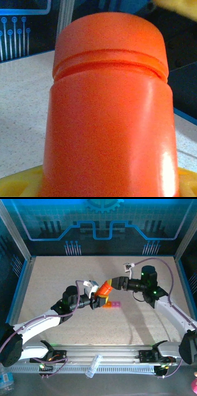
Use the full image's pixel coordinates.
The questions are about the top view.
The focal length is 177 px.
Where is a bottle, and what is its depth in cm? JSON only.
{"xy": [110, 127], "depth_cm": 5.9}
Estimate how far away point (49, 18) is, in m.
0.693
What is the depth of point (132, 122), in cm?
6.0
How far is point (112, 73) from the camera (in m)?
0.061
